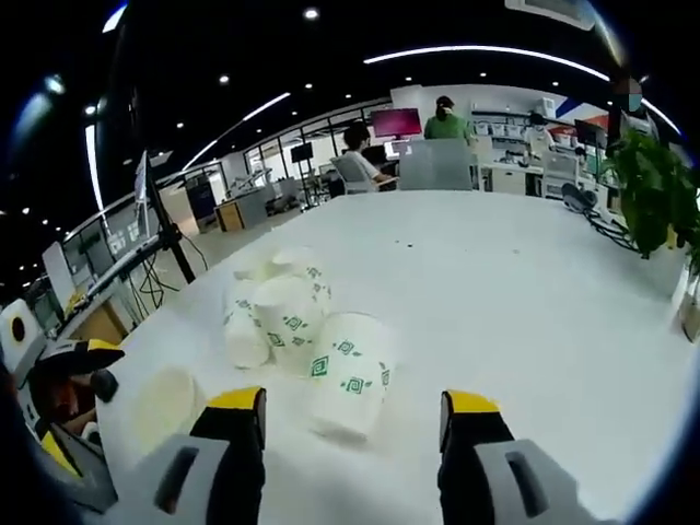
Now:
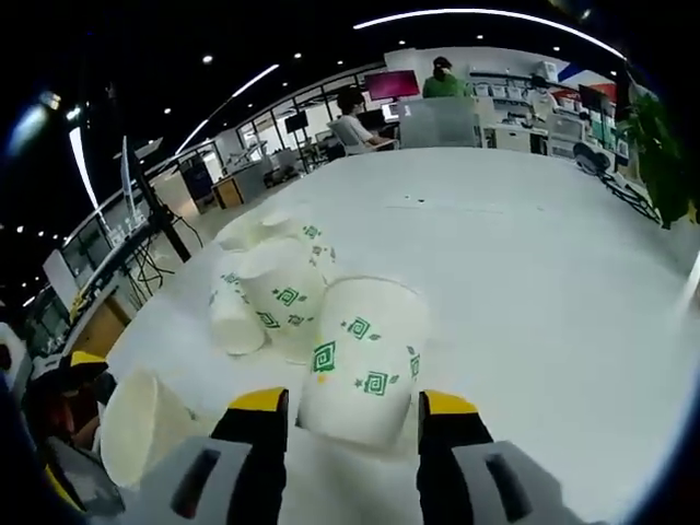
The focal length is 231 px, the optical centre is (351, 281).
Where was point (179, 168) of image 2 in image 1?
[185, 185]
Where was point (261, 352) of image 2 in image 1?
[266, 366]
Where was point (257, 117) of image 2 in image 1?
[264, 143]
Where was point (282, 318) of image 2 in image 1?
[288, 339]
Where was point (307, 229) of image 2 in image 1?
[310, 269]
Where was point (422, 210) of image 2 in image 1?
[412, 251]
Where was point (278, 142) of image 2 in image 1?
[282, 171]
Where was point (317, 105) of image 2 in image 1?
[323, 137]
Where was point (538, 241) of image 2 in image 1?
[511, 283]
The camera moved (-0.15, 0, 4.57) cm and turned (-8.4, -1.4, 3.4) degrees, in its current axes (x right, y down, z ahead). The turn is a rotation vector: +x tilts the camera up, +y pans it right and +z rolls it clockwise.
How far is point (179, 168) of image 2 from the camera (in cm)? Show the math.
Same point in image 1: (185, 185)
Lens distortion: too large to triangulate
Estimated depth ≈ 410.0 cm
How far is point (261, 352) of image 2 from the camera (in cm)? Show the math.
Same point in image 1: (266, 366)
Lens distortion: too large to triangulate
Estimated depth ≈ 19.2 cm
